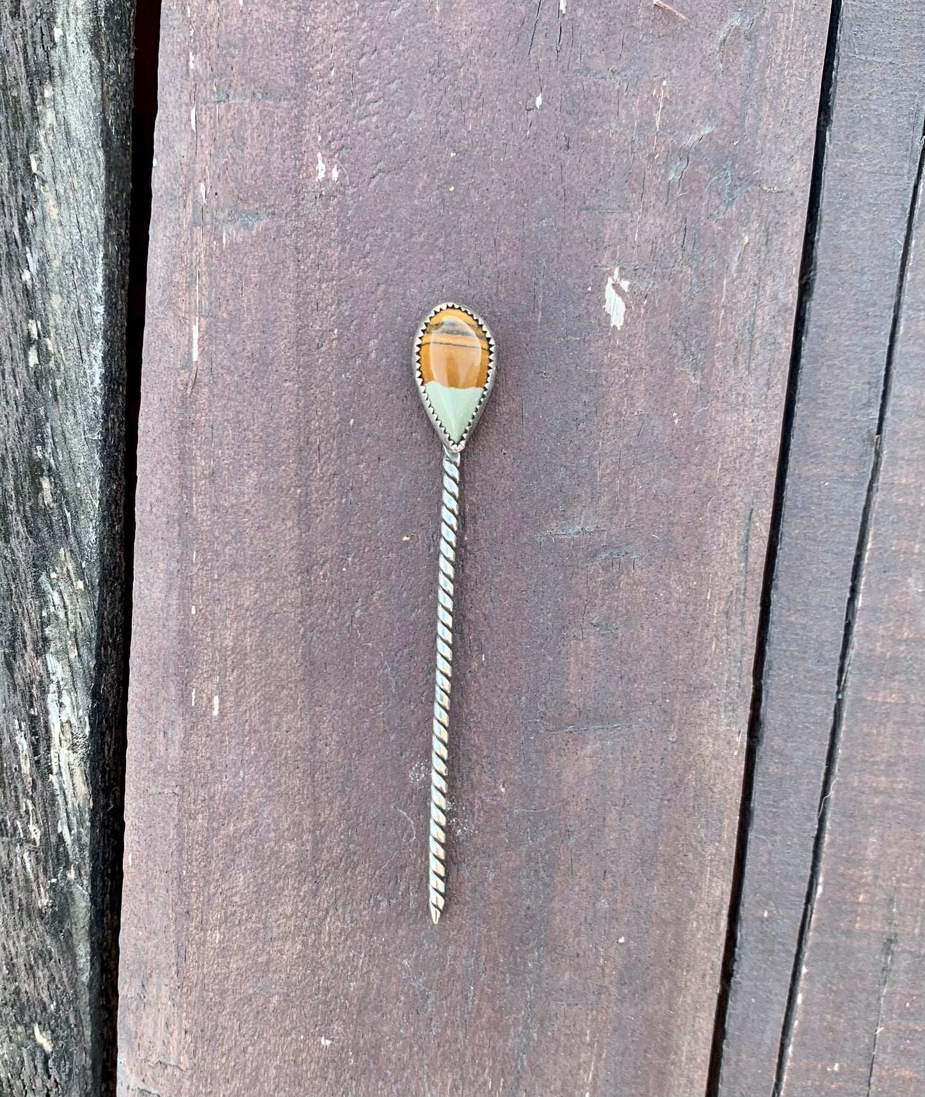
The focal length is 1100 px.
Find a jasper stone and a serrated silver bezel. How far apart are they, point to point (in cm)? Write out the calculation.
Jasper stone: pixel (453, 368), depth ≈ 22.8 cm
Serrated silver bezel: pixel (484, 391), depth ≈ 23.7 cm
Gap across the image ≈ 0.7 cm
Depth gap = 23.7 − 22.8 = 0.9 cm
Straight-line distance = √(gap across the image² + depth gap²) = √(0.7² + 0.9²) = 1.1 cm
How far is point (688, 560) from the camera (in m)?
0.241
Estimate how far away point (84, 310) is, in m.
0.247
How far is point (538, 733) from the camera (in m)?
0.244
